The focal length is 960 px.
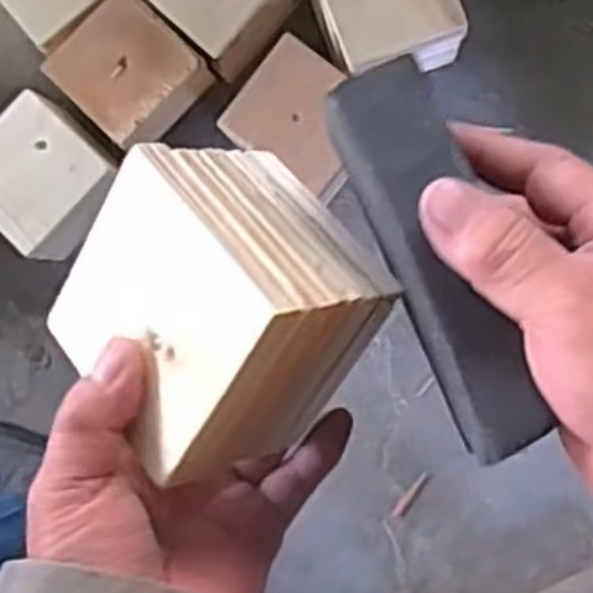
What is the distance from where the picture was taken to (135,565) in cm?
35.2

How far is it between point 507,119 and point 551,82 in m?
0.044

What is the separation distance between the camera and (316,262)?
1.137 ft

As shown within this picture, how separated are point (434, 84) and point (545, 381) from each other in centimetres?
49.5

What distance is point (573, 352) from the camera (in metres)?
0.304

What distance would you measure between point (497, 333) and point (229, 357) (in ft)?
0.297

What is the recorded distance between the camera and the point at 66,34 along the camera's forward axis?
743mm

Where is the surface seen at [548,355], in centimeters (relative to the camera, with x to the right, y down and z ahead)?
(8.2, 1.9, 31.2)

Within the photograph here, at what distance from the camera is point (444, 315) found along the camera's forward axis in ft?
1.081

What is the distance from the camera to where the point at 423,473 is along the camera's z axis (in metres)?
0.753

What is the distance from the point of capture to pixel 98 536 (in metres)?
0.348

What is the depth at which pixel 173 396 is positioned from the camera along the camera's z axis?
1.130 feet

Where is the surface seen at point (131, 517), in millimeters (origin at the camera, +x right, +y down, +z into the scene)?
(-60, 80, 354)

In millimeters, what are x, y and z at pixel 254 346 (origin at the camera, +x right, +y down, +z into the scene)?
(-14, 16, 315)

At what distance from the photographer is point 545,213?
347 millimetres
